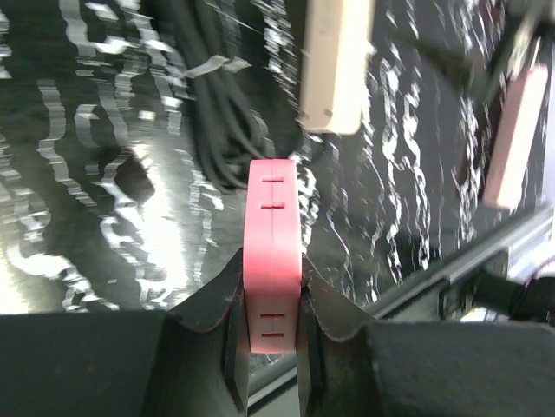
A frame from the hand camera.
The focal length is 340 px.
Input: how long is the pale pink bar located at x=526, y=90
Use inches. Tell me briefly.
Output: Maybe 7.9 inches.
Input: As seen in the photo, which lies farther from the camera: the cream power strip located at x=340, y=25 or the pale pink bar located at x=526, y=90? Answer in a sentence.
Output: The pale pink bar is the more distant one.
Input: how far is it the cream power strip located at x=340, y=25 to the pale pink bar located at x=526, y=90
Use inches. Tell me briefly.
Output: About 14.5 inches, straight-line.
